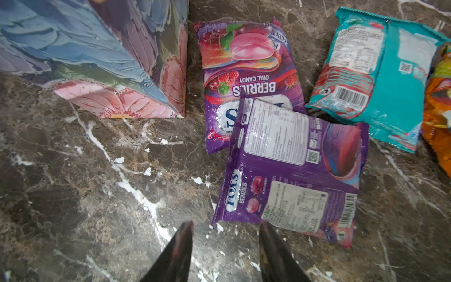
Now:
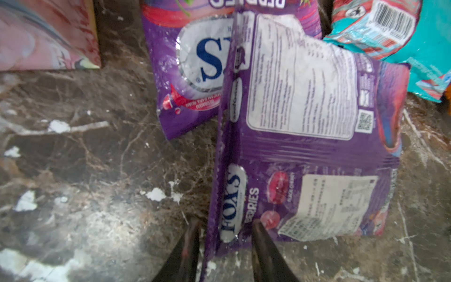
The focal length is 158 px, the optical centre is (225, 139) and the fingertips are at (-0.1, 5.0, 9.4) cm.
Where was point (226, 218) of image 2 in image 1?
[230, 197]
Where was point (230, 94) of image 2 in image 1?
[238, 135]
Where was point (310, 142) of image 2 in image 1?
[276, 163]
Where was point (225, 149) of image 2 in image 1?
[232, 161]
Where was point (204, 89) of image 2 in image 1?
[227, 131]
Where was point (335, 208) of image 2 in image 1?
[294, 205]
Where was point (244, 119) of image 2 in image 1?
[242, 147]
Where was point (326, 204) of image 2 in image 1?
[287, 201]
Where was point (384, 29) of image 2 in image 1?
[344, 102]
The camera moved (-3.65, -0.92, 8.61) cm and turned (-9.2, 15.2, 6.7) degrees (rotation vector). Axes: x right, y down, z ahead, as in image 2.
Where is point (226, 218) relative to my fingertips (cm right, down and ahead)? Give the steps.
Match in image 1: (230, 197)
Lens distortion: small
With the camera's turn undone = (230, 197) rotated by (9.2, -15.2, -6.7) degrees = (193, 172)
Parallax in y = 172 − 218 = -46 px
Pixels from centre = 172 − 139 = 33 px
Depth = (focal length × move down − pixels from centre × move ahead) / parallax = (158 × (-0.92) − 33 × 8.61) / (-46) = (-145.36 − 284.13) / (-46) = -429.49 / (-46) = 9.3 cm
Right of the camera ≈ 0.1 cm
Down from the camera ≈ 4.4 cm
From the fingertips = (right, down, depth) − fingertips = (0.1, 4.4, 9.3) − (-0.1, 5.0, 9.4) = (0.2, -0.6, -0.1) cm
Between the fingers? yes
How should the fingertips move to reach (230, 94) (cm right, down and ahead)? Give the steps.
Match in image 1: (238, 135)
Lens distortion: small
With the camera's turn undone = (238, 135) rotated by (9.2, -15.2, -6.7) degrees = (193, 110)
Parallax in x = 193 − 230 = -37 px
Pixels from centre = 193 − 225 = -32 px
Depth = (focal length × move right − pixels from centre × move ahead) / parallax = (158 × (-3.65) − (-32) × 8.61) / (-37) = (-576.7 − (-275.52)) / (-37) = -301.18 / (-37) = 8.1 cm
Right of the camera = (x − centre x) × depth / focal length = (230 − 225) × 8.1 / 158 = 0.3 cm
Down from the camera = (y − centre y) × depth / focal length = (94 − 139) × 8.1 / 158 = -2.3 cm
From the fingertips = (right, down, depth) − fingertips = (0.3, -2.3, 8.1) − (-0.1, 5.0, 9.4) = (0.4, -7.3, -1.3) cm
Between the fingers? no
